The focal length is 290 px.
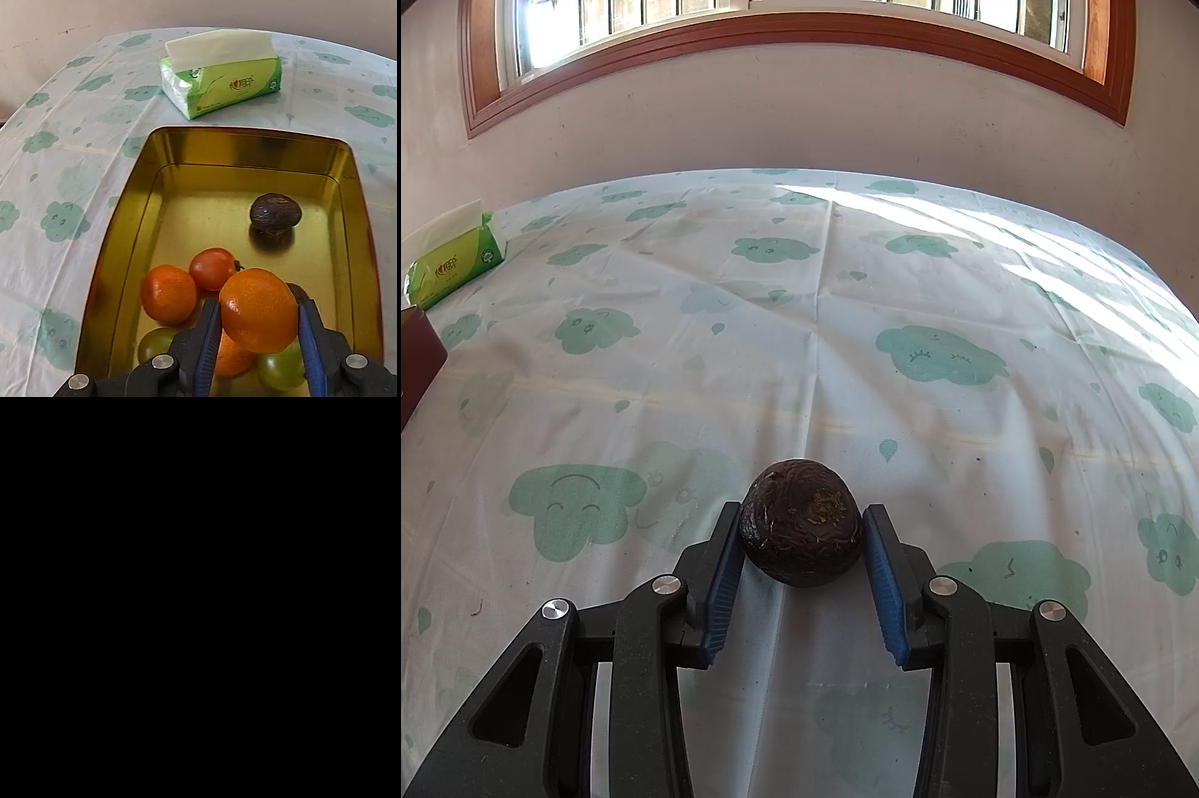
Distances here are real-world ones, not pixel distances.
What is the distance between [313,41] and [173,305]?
542mm

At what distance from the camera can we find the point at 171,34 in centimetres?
53.4

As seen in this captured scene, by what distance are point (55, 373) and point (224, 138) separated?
241 mm

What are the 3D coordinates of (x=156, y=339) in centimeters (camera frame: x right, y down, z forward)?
(-2.8, 8.2, 15.6)

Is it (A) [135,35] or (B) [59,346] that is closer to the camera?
(B) [59,346]

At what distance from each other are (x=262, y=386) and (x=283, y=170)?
190 millimetres

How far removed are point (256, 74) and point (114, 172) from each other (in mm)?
196

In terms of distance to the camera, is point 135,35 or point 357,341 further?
point 135,35

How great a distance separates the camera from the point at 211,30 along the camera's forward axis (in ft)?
1.715

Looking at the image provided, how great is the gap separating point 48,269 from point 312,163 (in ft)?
0.857

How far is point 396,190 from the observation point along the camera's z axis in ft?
0.784

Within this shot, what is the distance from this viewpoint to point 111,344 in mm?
183

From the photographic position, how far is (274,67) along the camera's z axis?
0.320m

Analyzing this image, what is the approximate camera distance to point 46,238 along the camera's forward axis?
0.835 feet

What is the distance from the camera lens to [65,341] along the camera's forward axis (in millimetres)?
190

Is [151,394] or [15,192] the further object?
[15,192]

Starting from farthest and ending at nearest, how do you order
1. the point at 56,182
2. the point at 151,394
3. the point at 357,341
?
the point at 56,182 > the point at 357,341 > the point at 151,394

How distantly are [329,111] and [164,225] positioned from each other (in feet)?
0.820

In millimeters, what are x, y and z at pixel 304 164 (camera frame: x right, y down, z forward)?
(96, -34, 250)

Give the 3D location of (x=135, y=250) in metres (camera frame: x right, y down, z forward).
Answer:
(-0.053, 0.042, 0.231)

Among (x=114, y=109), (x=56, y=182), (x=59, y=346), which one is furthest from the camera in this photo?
(x=114, y=109)

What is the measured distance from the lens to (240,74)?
0.311m

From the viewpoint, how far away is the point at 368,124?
306mm
